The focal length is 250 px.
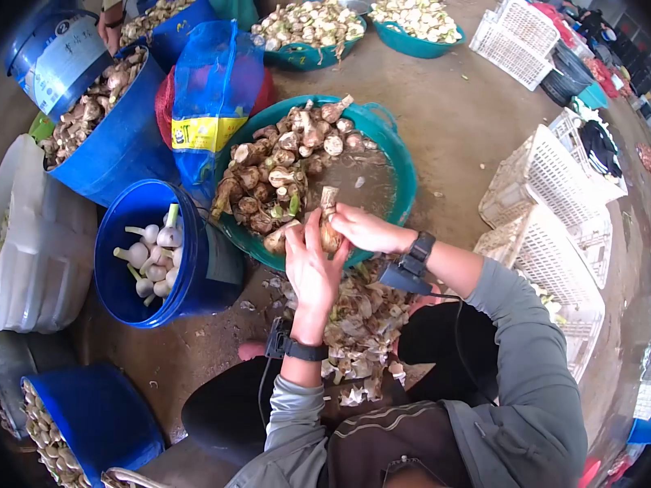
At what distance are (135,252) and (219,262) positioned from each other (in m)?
0.240

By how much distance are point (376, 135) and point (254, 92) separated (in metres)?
0.398

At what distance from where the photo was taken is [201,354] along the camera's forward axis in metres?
0.708

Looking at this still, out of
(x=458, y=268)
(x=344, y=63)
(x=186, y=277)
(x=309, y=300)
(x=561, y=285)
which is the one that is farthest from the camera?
(x=344, y=63)

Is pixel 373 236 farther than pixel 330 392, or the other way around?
pixel 330 392

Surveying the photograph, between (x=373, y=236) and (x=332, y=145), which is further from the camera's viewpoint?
(x=332, y=145)

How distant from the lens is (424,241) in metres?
0.306

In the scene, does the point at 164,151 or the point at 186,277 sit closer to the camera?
the point at 186,277

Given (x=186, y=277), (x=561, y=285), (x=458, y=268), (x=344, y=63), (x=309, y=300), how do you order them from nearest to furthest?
(x=458, y=268) → (x=309, y=300) → (x=186, y=277) → (x=561, y=285) → (x=344, y=63)

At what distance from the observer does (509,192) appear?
606 millimetres

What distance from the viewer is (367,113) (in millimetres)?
682

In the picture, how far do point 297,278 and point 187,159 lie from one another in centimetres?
62.3

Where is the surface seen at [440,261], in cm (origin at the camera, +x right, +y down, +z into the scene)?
(15.1, 2.2, 30.5)

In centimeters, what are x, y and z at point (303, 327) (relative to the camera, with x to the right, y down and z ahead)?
(-3.1, 11.7, 33.6)

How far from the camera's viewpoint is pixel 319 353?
12.88 inches

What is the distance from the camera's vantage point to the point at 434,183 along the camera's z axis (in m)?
0.841

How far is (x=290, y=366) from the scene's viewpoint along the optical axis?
12.76 inches

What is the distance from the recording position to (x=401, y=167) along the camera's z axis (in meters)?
0.656

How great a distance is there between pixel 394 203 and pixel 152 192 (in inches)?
25.43

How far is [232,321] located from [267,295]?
0.143 meters

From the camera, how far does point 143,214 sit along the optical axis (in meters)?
0.516

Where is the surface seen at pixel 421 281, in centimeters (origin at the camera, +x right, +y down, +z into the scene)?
(12.3, 4.8, 30.4)

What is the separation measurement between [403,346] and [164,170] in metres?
0.921
